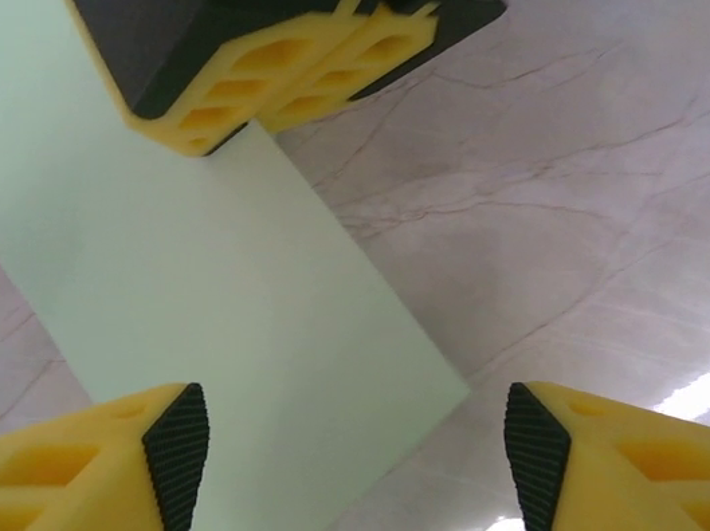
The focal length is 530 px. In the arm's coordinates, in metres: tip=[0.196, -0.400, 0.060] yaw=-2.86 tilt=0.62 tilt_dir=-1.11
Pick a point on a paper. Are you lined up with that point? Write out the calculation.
Paper: at (165, 266)
Going straight down, the gripper lands at: (375, 374)
Error right in the image ≈ -0.057 m
Error up in the image ≈ 0.028 m
Image right, in the arm's axes = (cos(yaw), sin(yaw)) = (cos(-2.86), sin(-2.86)) = (-0.961, -0.278)
Image up, in the arm's axes = (-sin(yaw), cos(yaw)) = (0.278, -0.961)
Move = error right * image right + error up * image up = -0.057 * (-0.961, -0.278) + 0.028 * (0.278, -0.961) = (0.063, -0.011) m
New position = tip + move = (0.196, -0.400) + (0.063, -0.011) = (0.259, -0.411) m
Distance to move = sqrt(0.063^2 + (-0.011)^2) = 0.064 m
Lined up (within 0.02 m)? 0.064 >= 0.02, so no
